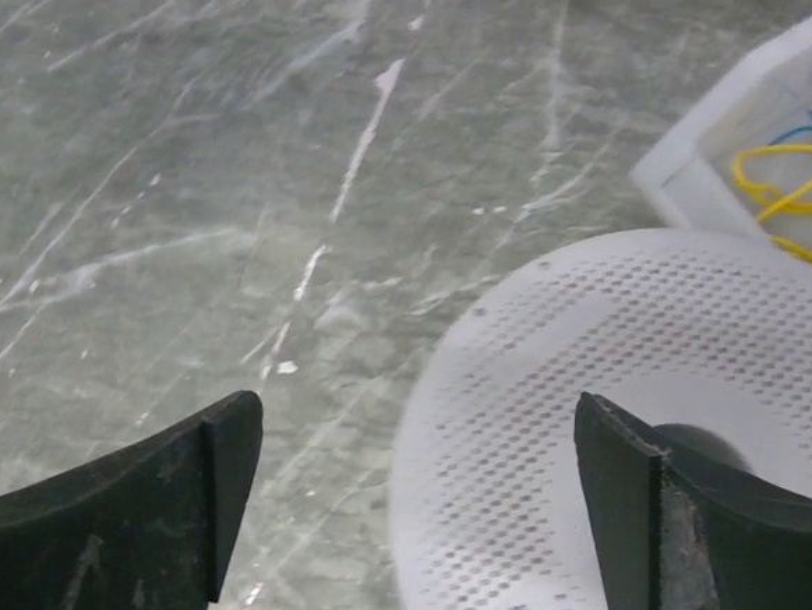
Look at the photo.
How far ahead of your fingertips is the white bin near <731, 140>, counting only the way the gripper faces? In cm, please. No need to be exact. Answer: 15 centimetres
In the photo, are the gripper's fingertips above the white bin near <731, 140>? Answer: No
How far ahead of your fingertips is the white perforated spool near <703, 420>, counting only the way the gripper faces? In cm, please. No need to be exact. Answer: 3 centimetres
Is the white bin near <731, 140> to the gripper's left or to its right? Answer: Right
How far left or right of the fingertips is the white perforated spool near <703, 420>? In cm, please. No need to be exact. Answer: Right: 10 centimetres
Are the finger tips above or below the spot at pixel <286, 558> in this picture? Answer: Above
